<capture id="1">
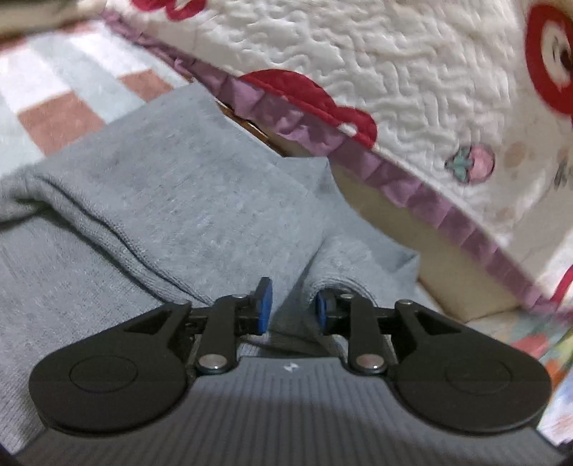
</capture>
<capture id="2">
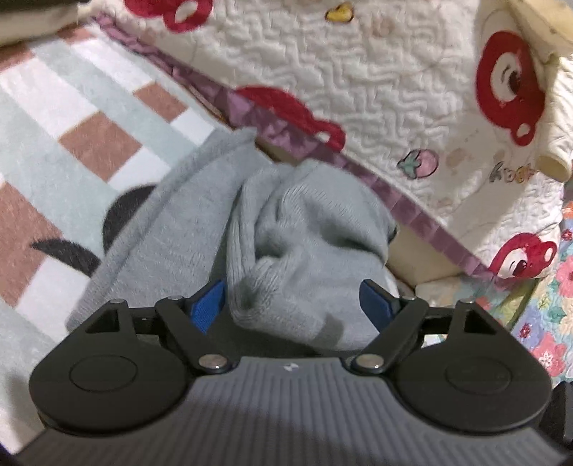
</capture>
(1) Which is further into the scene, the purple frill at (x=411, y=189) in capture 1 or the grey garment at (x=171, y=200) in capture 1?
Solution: The purple frill, it's more distant.
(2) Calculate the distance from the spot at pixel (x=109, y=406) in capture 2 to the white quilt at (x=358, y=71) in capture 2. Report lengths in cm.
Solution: Approximately 42.7 cm.
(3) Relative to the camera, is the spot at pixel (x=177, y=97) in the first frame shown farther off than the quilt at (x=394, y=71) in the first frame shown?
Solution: No.
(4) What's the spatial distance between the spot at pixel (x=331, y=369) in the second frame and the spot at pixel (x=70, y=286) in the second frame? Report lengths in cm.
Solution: Around 16.3 cm.
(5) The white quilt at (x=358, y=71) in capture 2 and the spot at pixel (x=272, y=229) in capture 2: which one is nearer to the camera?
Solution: The nearer one is the spot at pixel (x=272, y=229) in capture 2.
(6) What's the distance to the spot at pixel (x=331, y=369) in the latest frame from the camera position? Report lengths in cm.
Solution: Depth: 5.8 cm.
